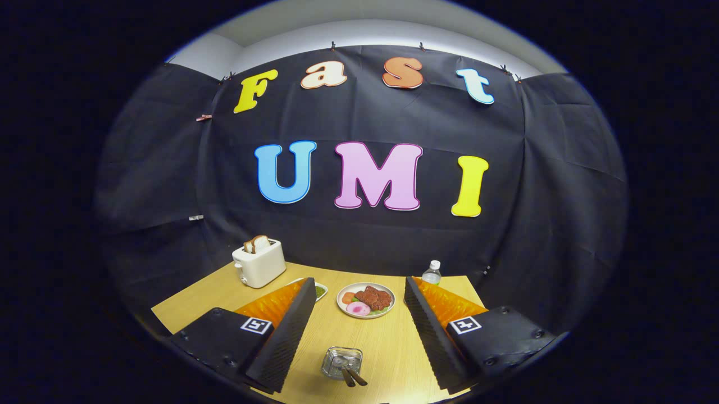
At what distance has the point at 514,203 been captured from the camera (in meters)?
0.679

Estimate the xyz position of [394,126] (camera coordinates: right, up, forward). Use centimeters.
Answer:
(12.3, 38.5, 66.9)

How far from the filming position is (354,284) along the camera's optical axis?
0.644 metres

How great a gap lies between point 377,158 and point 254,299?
0.792 metres

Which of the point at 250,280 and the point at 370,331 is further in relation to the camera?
the point at 250,280

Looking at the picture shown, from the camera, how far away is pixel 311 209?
0.782 m

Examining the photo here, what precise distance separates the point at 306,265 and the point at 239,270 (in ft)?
1.172

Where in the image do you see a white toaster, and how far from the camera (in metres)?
(260, 262), 0.598 metres

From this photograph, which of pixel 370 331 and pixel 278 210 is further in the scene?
pixel 278 210

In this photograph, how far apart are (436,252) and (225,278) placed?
3.206 ft

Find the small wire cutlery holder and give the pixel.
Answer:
[341,360]

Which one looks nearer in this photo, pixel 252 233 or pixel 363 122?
pixel 363 122

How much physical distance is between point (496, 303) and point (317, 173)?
1.218 meters

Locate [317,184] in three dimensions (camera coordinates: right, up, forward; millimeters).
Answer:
(-199, 122, 755)

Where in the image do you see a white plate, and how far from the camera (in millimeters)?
(342, 306), 525 millimeters

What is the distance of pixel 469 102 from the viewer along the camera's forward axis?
59.7cm

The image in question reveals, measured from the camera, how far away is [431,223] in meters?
0.741

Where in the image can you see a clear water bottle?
[431, 272]

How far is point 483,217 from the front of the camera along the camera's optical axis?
2.337ft

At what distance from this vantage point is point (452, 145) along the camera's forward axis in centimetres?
65.9

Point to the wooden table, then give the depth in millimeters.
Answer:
(387, 341), 360 millimeters

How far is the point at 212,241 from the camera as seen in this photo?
33.65 inches
